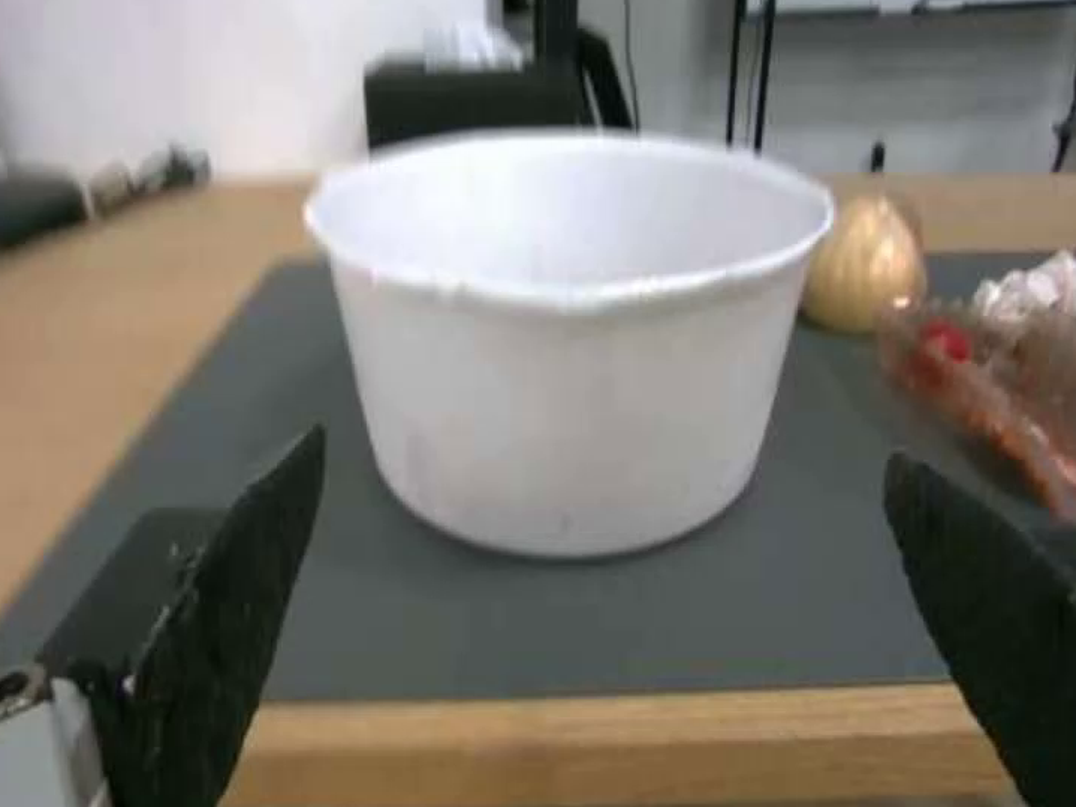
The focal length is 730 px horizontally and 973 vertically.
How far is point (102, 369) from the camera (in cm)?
45.3
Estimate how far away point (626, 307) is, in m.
0.244
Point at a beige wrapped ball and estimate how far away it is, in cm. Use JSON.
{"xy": [864, 262], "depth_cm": 45.2}
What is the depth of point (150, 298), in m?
0.541
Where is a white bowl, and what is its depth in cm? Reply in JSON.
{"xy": [570, 337], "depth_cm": 25.0}
